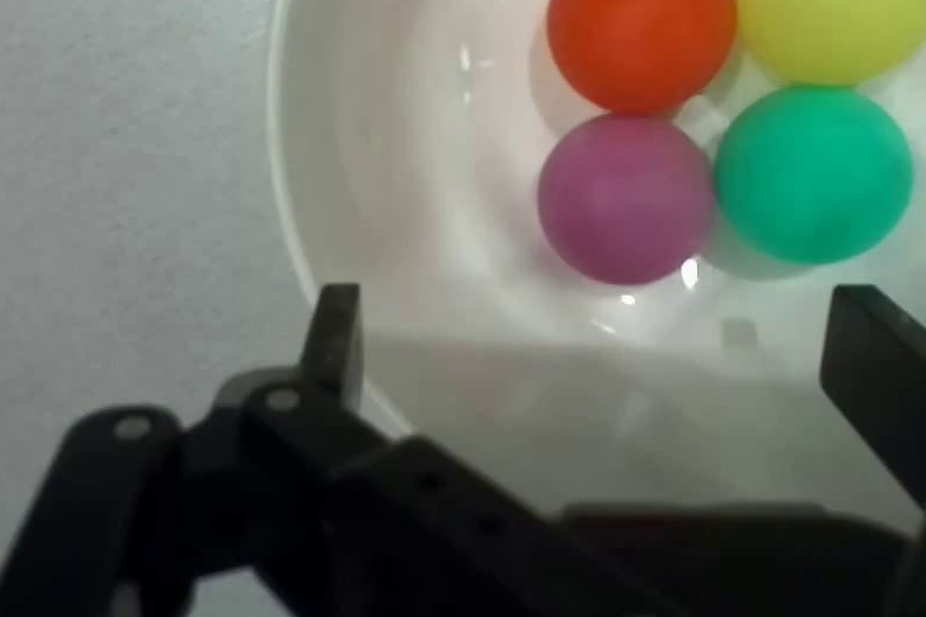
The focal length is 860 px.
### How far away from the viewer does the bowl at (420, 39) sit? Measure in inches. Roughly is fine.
7

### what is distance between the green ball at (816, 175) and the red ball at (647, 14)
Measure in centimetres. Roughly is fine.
5

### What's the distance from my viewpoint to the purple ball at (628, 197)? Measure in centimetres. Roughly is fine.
18

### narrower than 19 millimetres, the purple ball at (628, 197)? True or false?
False

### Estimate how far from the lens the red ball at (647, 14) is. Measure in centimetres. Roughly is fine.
17

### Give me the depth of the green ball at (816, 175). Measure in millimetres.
177

